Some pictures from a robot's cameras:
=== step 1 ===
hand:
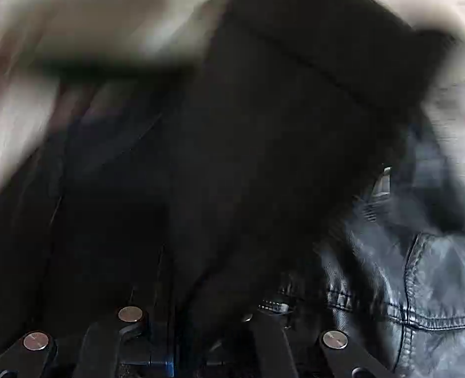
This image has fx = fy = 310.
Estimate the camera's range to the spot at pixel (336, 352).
6.8 centimetres.
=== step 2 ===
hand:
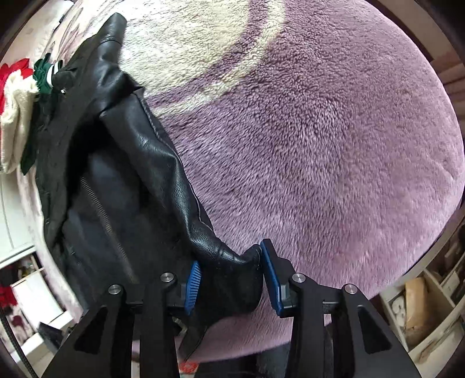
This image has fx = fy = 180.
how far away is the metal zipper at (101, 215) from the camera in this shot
14.7 centimetres.
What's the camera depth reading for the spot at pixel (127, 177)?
14.6 centimetres.
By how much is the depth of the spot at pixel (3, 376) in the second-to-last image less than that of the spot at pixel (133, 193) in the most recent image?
9.8 centimetres.
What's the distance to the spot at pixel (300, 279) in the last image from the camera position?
7.3 centimetres.
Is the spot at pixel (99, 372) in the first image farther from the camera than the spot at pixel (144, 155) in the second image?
No.
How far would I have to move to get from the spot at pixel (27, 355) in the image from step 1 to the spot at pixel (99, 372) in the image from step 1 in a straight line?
2.1 centimetres.
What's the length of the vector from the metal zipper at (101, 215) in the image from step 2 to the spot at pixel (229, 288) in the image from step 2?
14.4 centimetres.
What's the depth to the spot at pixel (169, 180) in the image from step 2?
11.4 centimetres.
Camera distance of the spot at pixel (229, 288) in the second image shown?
11.6 centimetres.
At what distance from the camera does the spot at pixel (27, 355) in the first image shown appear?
5.5 centimetres.
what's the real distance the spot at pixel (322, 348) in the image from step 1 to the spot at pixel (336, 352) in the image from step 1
0.4 centimetres.
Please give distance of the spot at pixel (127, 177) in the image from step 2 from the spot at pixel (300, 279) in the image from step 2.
15.9 centimetres.
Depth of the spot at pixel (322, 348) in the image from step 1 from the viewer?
6.9 centimetres.
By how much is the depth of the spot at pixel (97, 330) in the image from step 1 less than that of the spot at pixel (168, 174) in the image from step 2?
4.4 centimetres.
